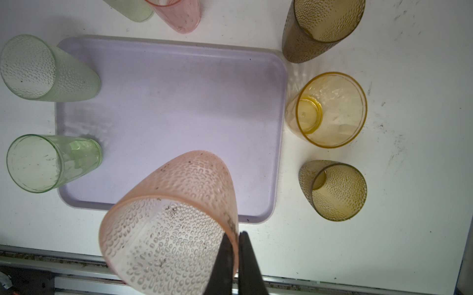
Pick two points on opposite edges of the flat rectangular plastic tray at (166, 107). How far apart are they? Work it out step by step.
True span ≈ 38.5 cm
Edge pixels: (55, 118), (281, 138)
Span in the image = √((281 − 55)² + (138 − 118)²) = 227 px
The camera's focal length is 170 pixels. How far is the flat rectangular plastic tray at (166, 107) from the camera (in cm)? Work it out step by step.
Distance from the camera = focal length × true span / span in the image = 170 × 38.5 / 227 = 28.8 cm
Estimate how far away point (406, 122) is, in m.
0.280
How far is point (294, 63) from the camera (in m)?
0.275
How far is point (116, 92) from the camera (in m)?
0.282
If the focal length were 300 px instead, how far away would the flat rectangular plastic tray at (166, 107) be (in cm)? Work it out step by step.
Distance from the camera = focal length × true span / span in the image = 300 × 38.5 / 227 = 50.9 cm
